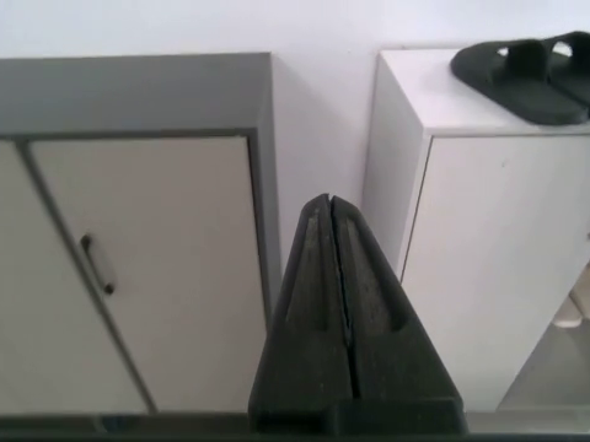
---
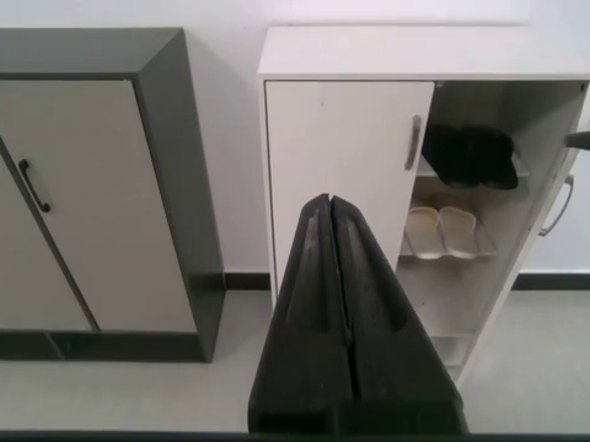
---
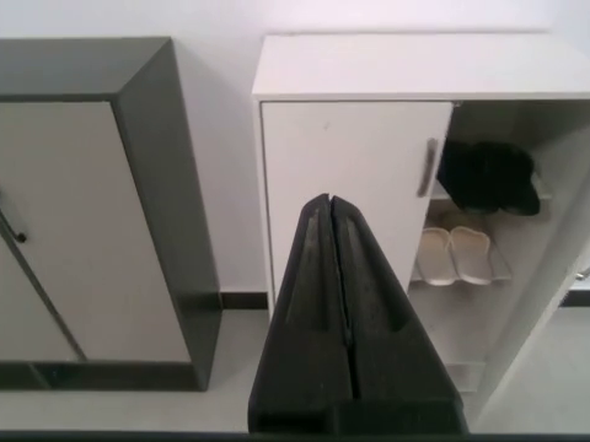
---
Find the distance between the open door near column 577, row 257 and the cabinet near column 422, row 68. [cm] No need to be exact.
35cm
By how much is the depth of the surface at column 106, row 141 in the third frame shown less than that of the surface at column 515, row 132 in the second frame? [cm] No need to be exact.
22cm
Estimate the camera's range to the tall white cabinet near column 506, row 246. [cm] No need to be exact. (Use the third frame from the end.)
48cm
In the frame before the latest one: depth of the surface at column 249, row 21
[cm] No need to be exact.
73cm
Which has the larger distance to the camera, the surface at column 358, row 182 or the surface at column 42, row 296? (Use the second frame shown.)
the surface at column 42, row 296
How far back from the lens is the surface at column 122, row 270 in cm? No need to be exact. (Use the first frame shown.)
51cm
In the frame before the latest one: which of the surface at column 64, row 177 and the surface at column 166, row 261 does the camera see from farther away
the surface at column 166, row 261
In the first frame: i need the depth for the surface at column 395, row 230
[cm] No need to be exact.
50cm
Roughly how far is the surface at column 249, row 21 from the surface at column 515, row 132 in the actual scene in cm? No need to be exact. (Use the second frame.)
51cm
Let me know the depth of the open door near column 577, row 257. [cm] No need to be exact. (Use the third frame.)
58cm
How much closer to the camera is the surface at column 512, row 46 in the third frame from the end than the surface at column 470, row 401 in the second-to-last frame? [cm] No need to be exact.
45cm
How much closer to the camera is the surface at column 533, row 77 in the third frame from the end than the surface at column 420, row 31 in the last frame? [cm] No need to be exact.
22cm
